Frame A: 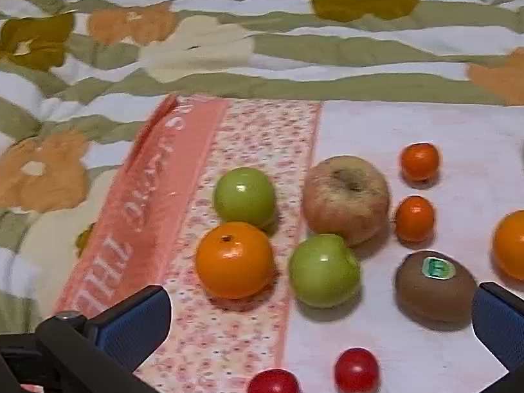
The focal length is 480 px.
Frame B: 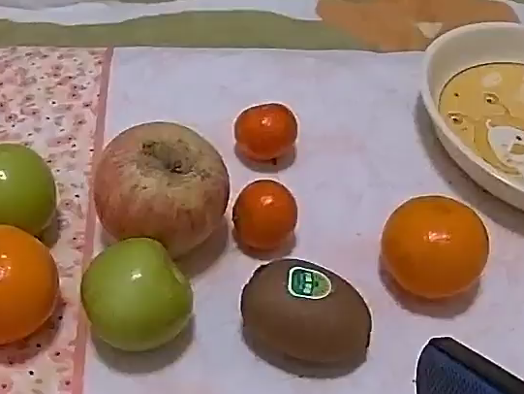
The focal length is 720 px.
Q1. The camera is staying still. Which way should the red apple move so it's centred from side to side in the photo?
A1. Right.

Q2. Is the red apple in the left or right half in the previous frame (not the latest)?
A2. Right.

